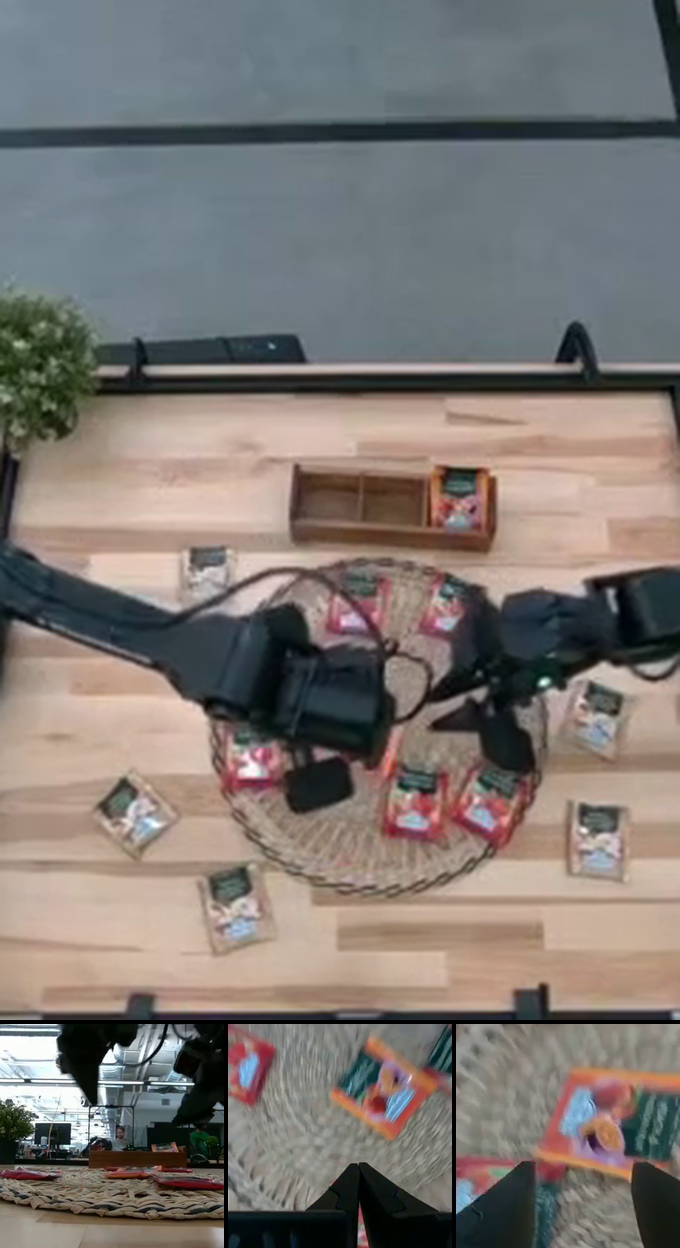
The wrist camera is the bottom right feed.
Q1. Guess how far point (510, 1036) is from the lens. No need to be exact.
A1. That's 262 mm.

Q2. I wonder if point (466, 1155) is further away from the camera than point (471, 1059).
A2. No

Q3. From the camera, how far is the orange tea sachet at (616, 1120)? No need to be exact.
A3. Around 201 mm.

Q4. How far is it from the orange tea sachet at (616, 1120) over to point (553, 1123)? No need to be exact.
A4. My estimate is 39 mm.

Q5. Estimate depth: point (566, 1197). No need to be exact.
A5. Estimated at 194 mm.

